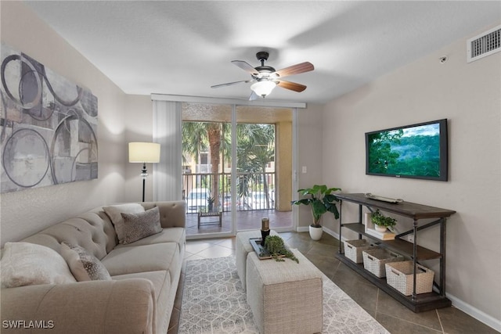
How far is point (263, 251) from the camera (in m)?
2.084
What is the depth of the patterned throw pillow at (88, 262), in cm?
136.7
